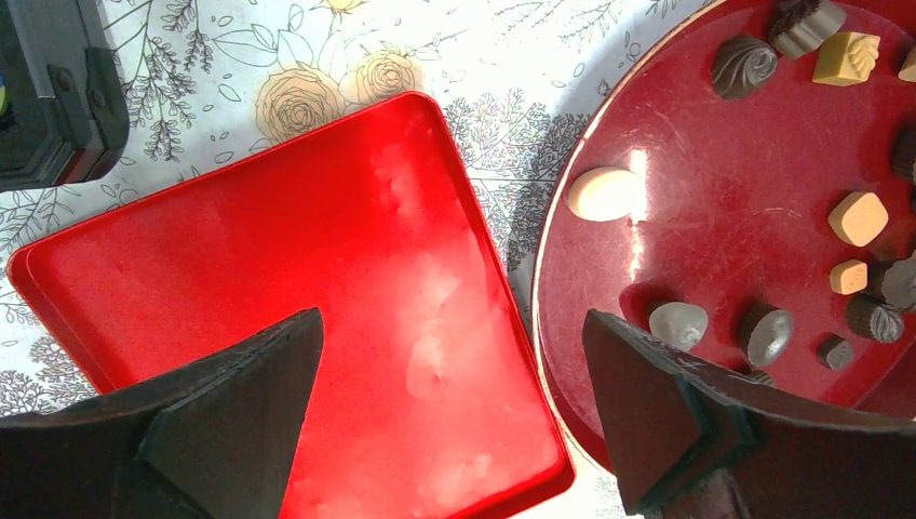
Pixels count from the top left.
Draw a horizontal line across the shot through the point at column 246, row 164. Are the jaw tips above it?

No.

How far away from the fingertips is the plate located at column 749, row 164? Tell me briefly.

Estimated at 20.4 centimetres.

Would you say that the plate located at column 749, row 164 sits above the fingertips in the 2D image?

Yes.

